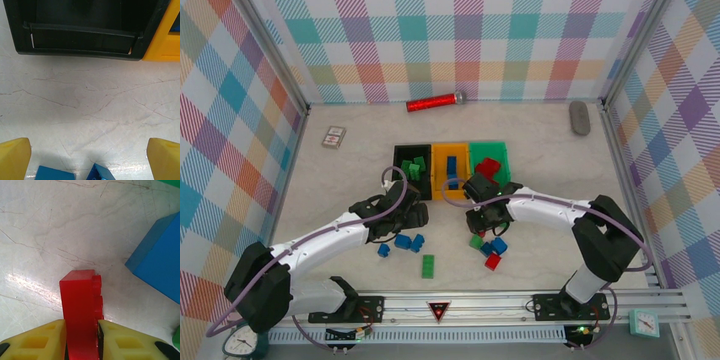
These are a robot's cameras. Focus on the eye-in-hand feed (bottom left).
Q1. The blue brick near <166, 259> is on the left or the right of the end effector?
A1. Right.

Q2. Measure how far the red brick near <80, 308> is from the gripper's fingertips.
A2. Approximately 0.6in.

